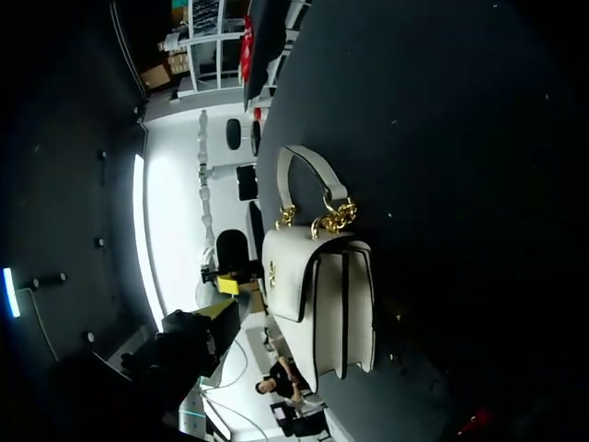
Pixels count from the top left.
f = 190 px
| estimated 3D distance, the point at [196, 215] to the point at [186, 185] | 0.497 metres |
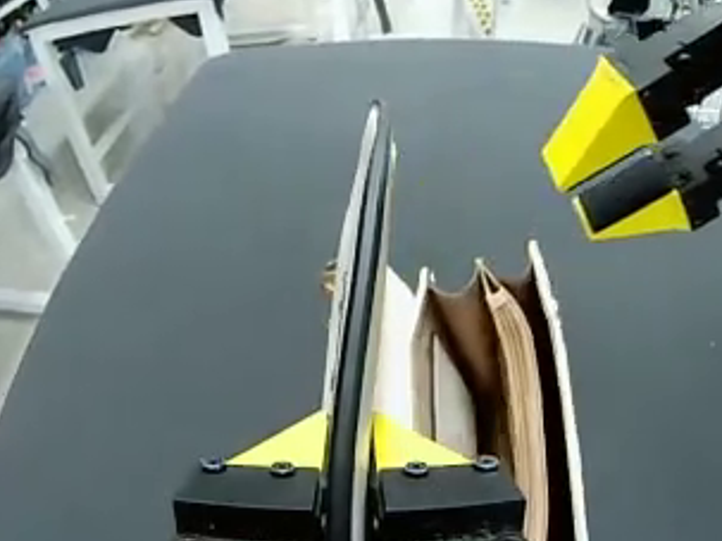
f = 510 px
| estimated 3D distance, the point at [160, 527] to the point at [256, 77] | 0.603 metres |
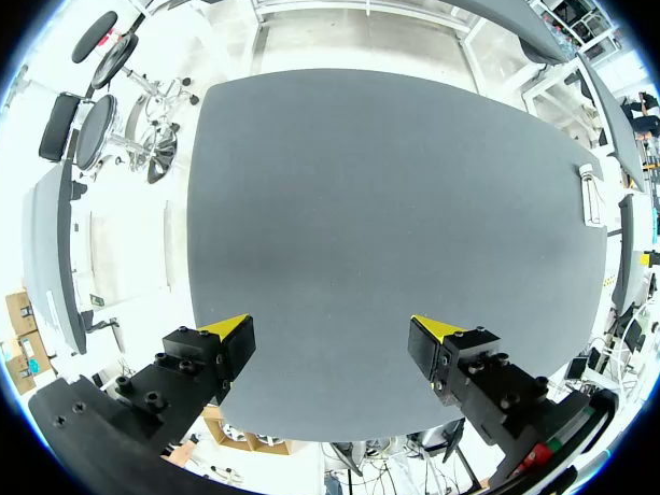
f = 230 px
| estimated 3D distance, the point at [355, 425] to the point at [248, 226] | 0.412 metres |
